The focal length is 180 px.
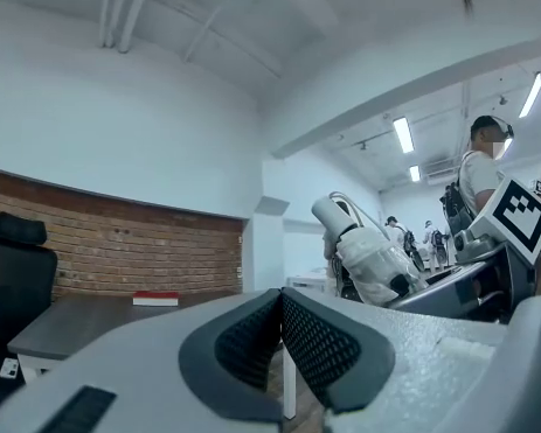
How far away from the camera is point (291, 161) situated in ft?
8.192

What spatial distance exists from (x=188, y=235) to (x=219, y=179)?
0.582 m

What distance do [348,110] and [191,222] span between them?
1673 mm

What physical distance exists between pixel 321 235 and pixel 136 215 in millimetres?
2607

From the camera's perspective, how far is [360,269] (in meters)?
0.177

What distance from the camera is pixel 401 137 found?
7.867 ft

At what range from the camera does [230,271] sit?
1.705 meters

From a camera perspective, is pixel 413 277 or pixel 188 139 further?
pixel 188 139

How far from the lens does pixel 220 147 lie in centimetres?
167.6

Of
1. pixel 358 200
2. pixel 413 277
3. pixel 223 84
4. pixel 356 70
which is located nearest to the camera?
pixel 413 277

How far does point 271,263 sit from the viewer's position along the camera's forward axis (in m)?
1.815

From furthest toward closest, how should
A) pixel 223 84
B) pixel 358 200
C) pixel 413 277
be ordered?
1. pixel 358 200
2. pixel 223 84
3. pixel 413 277

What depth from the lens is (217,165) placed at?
1.635m

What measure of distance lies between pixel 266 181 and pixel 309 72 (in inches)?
51.62

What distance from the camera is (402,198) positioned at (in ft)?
15.952

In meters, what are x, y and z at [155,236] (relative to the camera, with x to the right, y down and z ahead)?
(-0.920, 0.173, 1.306)

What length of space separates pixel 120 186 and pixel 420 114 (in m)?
4.135

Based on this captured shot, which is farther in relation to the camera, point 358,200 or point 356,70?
point 358,200

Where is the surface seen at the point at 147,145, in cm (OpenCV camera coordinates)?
(-100.2, -55.3, 121.1)

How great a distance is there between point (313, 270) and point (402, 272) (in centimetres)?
264.1

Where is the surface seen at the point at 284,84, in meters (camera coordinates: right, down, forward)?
(0.153, -1.605, 1.802)

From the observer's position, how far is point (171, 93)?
136.7cm
